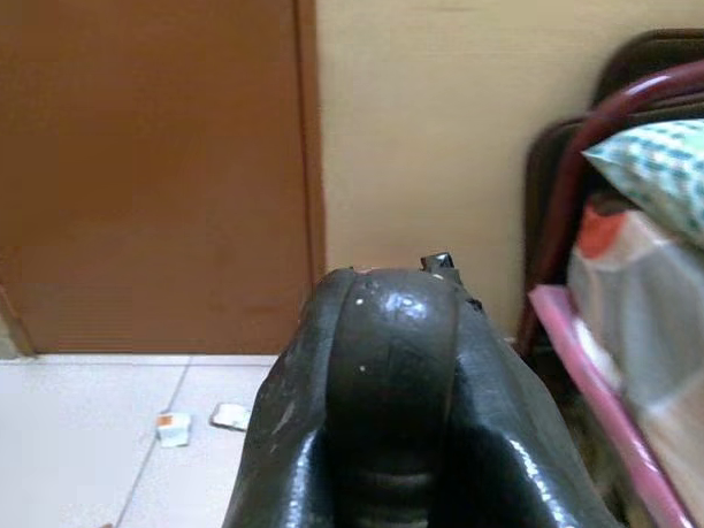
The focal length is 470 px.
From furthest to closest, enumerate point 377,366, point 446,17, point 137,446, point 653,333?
1. point 137,446
2. point 446,17
3. point 653,333
4. point 377,366

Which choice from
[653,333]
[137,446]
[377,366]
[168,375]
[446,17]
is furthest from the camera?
[168,375]

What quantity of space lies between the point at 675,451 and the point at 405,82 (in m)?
0.717

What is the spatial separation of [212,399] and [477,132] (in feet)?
2.825

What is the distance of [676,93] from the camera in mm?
765

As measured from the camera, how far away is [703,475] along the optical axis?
53.8cm

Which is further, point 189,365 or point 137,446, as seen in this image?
point 189,365

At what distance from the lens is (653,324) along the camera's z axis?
0.636m

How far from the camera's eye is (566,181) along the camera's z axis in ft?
2.762

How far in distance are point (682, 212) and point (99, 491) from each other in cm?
112.8

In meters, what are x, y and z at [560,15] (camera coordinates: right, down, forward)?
(0.372, -0.443, 0.824)

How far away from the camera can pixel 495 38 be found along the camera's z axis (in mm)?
842

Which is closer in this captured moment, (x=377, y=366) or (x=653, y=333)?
(x=377, y=366)

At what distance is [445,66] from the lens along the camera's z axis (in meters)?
0.867

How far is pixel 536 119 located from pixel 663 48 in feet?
0.756

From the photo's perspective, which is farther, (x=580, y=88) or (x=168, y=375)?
(x=168, y=375)

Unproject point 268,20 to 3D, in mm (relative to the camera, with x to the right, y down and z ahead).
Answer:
(-151, -443, 844)

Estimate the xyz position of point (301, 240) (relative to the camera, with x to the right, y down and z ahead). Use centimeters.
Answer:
(-11.3, -5.4, 107.1)

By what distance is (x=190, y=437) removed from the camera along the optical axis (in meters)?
1.052

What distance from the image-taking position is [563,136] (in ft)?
2.839

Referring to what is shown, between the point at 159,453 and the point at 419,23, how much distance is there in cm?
101.7

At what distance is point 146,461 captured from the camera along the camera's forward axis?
1004 millimetres

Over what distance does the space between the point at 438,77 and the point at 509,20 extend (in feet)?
0.499
